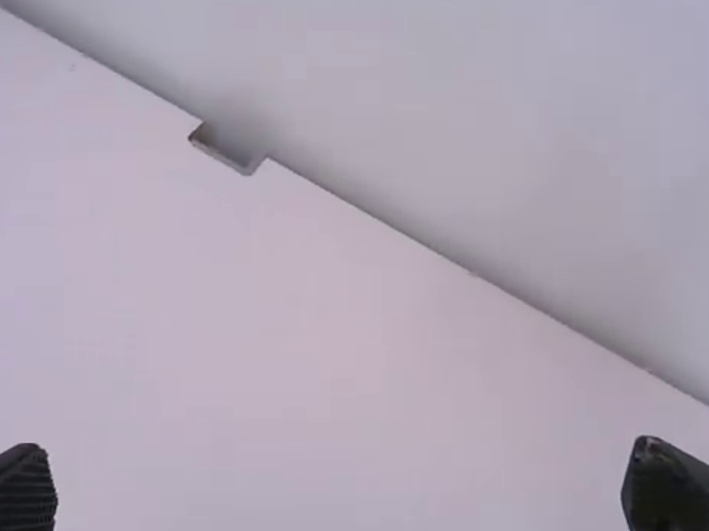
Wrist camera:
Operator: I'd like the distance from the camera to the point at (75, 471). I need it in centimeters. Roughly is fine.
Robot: That's 34 cm.
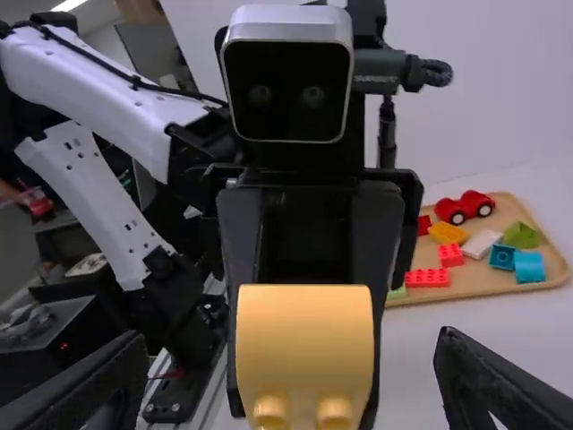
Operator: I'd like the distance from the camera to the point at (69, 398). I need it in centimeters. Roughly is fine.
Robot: That's 6 cm.
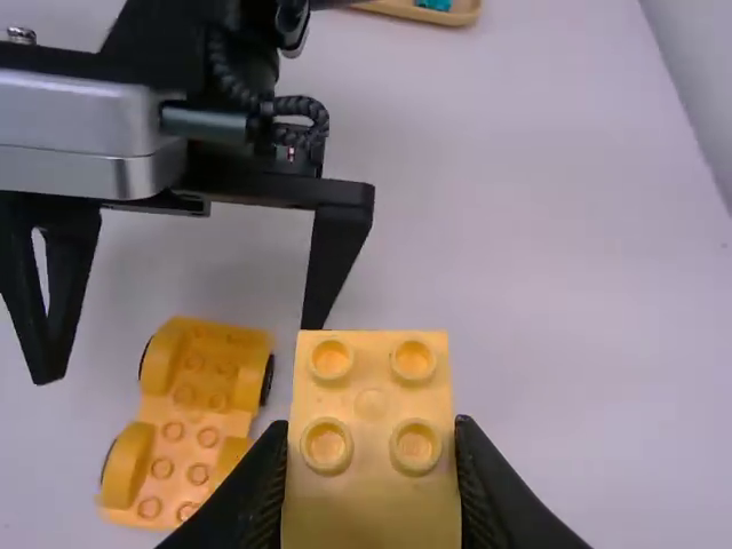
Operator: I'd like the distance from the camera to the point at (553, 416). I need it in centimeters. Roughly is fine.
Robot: That's 26 cm.
